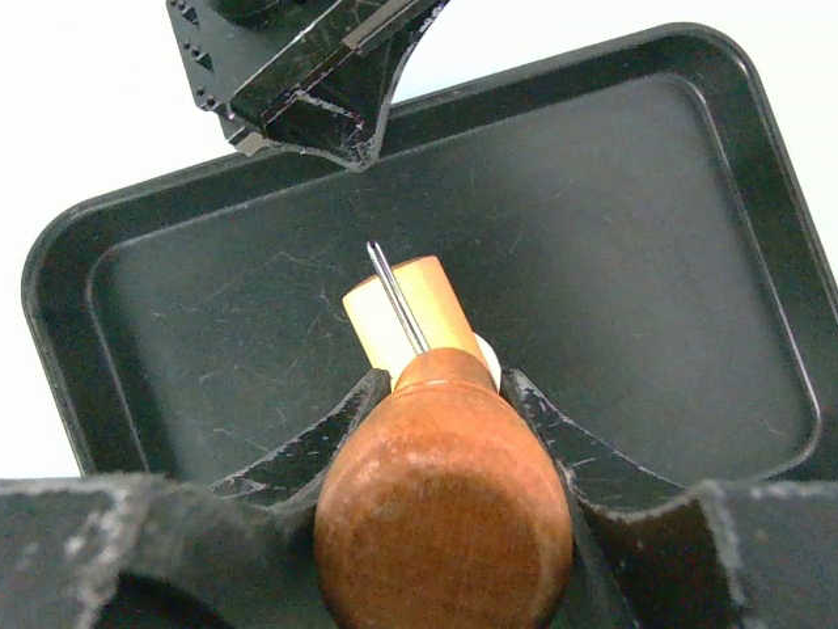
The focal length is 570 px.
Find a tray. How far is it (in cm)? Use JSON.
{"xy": [584, 176], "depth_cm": 28.0}
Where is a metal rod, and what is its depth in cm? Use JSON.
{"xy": [384, 271], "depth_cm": 19.2}
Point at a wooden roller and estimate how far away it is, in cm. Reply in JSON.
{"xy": [441, 531], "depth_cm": 6.3}
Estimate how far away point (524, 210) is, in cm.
27.5
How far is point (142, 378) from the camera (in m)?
0.250
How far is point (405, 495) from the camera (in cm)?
6.4
